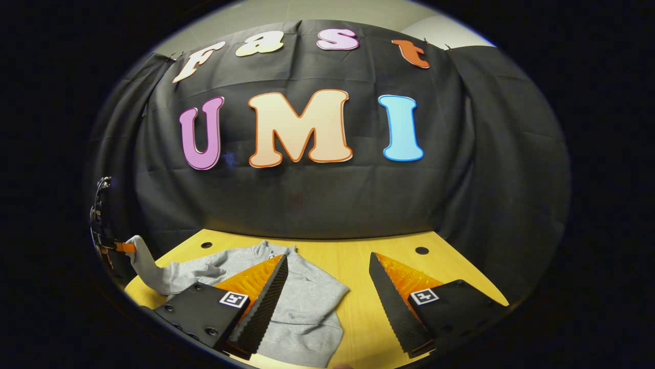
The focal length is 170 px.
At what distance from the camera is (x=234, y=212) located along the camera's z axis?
0.608 metres

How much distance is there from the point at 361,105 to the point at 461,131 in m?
0.524

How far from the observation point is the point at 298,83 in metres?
0.506

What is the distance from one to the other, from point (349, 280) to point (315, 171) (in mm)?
422

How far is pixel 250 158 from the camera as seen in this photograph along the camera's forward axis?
55.0 centimetres

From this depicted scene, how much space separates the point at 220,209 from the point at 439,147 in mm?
1000

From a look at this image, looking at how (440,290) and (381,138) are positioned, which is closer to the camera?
(440,290)

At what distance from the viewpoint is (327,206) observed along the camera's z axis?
0.610 metres

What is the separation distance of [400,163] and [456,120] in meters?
0.424

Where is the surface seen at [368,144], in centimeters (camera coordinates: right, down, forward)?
(14.6, -18.6, 57.1)

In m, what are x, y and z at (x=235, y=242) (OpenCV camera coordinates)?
(-0.392, 0.258, 0.576)

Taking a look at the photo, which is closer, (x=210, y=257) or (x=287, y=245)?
(x=210, y=257)

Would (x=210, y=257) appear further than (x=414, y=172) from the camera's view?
No

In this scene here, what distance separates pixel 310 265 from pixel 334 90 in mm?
701

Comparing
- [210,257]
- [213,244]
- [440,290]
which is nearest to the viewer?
[440,290]

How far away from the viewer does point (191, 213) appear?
593mm

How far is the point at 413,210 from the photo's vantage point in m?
0.616

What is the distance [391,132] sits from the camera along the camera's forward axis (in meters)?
0.563

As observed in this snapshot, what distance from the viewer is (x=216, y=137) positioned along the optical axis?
483 millimetres

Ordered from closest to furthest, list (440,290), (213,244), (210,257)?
(440,290)
(210,257)
(213,244)

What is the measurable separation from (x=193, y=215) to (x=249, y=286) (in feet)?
2.667

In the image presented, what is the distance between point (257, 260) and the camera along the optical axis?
1.510 ft

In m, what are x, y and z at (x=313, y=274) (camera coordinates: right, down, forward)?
(-0.042, 0.276, 0.407)
